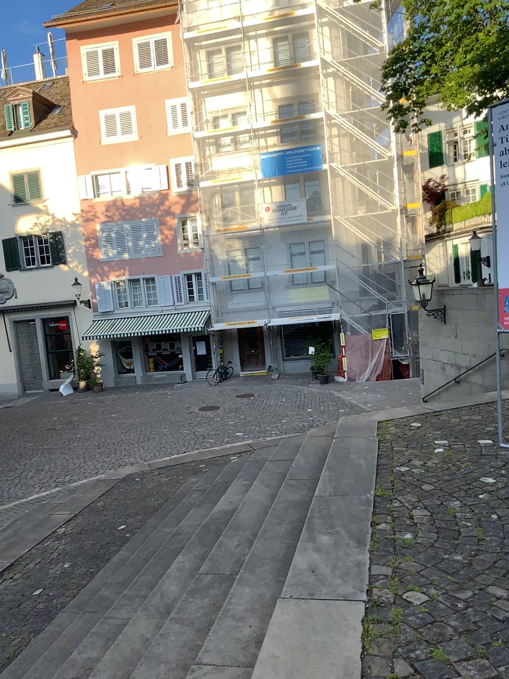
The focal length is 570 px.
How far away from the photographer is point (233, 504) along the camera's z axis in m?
4.59

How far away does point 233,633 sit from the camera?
2412mm

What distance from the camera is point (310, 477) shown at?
4.31 metres

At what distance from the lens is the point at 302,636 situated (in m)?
2.10

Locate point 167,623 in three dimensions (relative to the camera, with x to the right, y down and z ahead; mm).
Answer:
(-449, 1516, 2947)

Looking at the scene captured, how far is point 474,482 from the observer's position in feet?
11.9

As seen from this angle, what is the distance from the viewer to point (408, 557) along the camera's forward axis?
271cm

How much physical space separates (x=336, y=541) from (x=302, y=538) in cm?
19

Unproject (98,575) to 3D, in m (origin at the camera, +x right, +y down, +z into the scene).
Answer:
(-1.30, 2.03, 4.73)

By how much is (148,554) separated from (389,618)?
2.76 metres

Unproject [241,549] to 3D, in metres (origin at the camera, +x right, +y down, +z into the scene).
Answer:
(-0.07, 1.32, 3.44)

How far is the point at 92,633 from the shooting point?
3404 millimetres

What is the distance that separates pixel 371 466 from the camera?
163 inches

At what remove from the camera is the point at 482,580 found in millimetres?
2447
